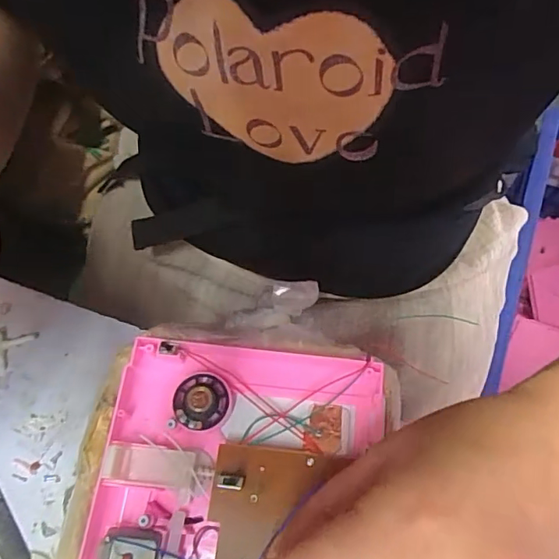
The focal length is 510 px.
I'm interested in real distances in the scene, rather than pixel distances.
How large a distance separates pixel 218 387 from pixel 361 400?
0.08 m

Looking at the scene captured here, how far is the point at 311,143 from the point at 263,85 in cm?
3.7

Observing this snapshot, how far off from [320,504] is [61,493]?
6.37 inches

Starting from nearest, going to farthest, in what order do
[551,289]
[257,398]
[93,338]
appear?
[257,398] < [93,338] < [551,289]

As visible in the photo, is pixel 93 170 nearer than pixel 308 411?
No

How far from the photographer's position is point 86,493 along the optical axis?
242mm

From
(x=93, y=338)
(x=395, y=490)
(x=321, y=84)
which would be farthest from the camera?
(x=93, y=338)

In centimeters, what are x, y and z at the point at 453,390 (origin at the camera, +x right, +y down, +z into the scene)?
(14.2, 9.0, 40.3)

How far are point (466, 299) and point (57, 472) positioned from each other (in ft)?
1.07

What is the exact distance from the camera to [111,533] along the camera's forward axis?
0.749 ft

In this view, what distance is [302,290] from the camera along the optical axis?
0.931ft

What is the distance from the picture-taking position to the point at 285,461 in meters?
0.25

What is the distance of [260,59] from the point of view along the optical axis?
20.6 cm

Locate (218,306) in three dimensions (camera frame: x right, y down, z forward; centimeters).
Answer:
(-4.6, 2.1, 39.9)

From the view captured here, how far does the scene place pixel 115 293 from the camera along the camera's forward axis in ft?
1.39

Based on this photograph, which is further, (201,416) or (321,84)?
(201,416)

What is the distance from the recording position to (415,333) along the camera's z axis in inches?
15.84

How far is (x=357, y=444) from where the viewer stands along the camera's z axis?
0.26 meters

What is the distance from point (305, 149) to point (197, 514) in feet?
0.61

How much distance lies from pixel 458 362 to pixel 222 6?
1.050ft

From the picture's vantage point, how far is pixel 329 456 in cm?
25.2

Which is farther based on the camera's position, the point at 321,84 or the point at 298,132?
the point at 298,132

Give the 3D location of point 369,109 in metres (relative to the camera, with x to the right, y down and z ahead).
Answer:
(0.039, -0.072, 0.213)
